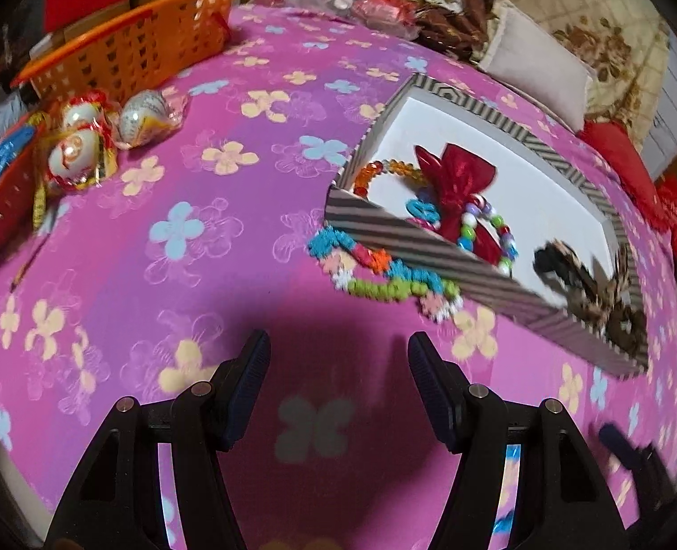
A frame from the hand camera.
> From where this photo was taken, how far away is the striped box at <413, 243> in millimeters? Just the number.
138
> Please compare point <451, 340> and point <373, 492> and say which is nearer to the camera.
point <373, 492>
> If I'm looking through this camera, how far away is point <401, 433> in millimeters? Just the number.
119
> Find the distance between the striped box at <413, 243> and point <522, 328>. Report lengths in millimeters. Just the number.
105
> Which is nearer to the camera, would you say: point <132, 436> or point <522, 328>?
point <132, 436>
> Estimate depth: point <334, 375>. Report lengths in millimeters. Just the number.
128
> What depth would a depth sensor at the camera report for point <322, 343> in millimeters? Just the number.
134
